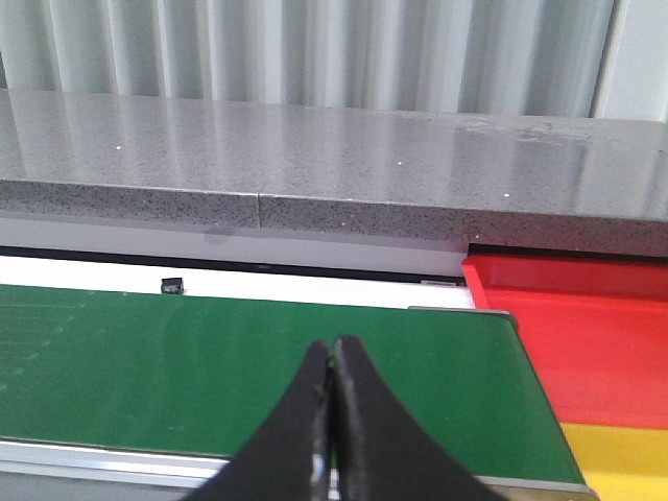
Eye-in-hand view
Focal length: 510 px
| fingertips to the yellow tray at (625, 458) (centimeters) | 30.6 |
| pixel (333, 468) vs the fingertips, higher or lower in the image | lower |
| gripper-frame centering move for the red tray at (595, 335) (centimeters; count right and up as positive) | [24.3, -18.5] |
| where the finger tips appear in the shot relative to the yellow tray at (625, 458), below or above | above |
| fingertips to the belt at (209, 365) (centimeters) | 22.0 |
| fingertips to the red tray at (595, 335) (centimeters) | 44.7 |
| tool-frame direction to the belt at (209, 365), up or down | down |
